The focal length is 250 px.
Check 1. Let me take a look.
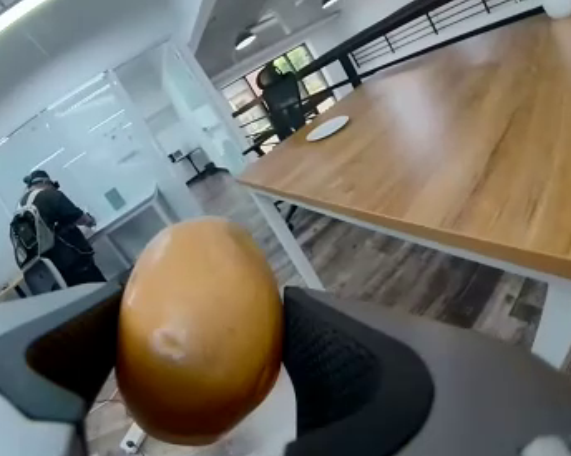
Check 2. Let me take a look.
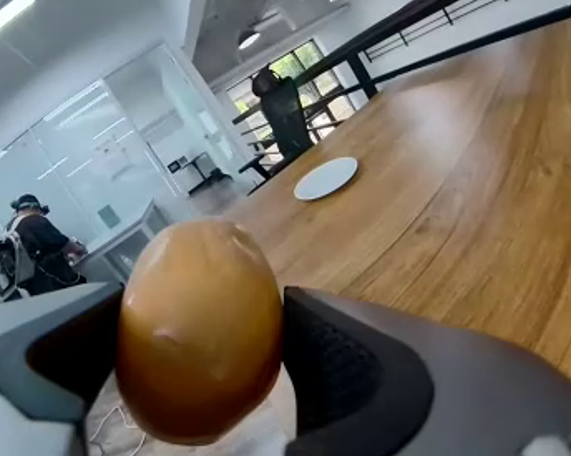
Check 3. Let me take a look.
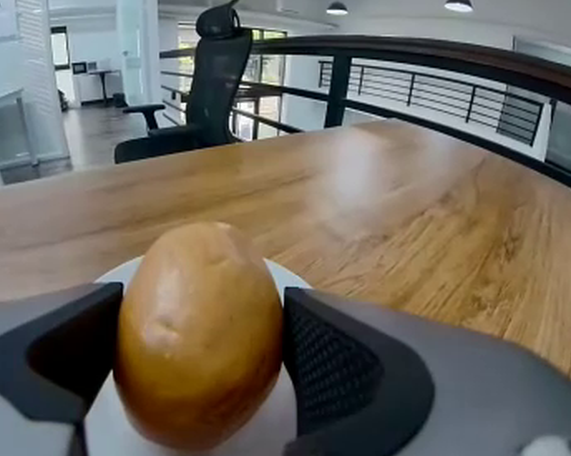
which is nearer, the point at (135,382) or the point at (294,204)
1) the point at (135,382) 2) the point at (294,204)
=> 1
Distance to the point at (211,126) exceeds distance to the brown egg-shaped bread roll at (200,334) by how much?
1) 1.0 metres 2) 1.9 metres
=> 1
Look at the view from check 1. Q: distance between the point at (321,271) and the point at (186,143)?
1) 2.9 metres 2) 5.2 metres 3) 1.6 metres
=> 2
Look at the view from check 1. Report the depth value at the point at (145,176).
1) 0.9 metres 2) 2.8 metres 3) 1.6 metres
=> 2
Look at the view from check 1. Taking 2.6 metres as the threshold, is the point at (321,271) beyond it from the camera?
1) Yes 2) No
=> 2
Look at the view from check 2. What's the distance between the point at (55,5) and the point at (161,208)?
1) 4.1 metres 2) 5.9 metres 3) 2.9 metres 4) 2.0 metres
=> 3
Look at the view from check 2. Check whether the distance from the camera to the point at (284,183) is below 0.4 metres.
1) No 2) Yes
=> 1
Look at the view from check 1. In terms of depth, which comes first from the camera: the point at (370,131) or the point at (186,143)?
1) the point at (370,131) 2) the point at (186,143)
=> 1
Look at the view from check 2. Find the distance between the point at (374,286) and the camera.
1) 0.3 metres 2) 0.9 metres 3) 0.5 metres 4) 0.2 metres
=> 1
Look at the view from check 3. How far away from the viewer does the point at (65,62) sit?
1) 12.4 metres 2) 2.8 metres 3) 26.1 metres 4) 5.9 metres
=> 2
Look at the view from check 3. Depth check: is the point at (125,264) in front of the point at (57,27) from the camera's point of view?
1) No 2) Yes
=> 2
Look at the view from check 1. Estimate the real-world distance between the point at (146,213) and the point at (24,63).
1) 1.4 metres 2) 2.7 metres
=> 2
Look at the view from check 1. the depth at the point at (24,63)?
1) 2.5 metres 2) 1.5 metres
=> 2
